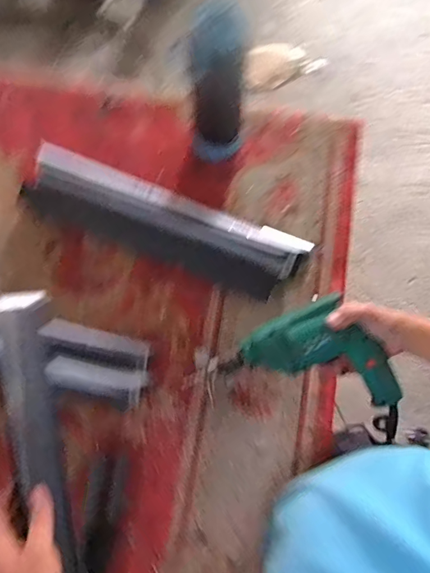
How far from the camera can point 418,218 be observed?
1629 millimetres

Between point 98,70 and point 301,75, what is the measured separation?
0.903 meters

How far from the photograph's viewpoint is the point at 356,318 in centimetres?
59.4

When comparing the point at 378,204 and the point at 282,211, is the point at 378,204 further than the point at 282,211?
Yes

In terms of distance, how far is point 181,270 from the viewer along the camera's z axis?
2.564 ft

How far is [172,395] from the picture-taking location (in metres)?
0.721

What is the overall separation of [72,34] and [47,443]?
6.344 feet

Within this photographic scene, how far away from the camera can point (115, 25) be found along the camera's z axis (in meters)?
1.885

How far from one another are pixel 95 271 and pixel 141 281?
0.085 m

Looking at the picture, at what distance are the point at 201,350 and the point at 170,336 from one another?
0.194 ft

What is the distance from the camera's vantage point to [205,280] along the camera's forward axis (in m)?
0.773

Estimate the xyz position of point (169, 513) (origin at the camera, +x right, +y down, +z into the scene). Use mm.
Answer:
(-70, 351, 685)

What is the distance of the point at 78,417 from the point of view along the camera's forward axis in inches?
27.88

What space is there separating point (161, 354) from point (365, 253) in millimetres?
1099

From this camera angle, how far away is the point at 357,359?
610 mm

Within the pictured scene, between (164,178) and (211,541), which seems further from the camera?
(164,178)

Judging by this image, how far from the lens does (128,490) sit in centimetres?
69.1

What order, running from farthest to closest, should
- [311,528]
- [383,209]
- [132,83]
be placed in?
[383,209] → [132,83] → [311,528]

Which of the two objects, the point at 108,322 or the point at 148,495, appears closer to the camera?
the point at 148,495

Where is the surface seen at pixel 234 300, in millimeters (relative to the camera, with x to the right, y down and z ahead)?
(33, 24, 758)

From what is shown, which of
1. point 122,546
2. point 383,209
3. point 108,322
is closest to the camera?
point 122,546

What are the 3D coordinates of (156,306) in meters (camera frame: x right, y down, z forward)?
(-0.103, 0.035, 0.775)

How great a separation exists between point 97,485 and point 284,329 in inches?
15.01
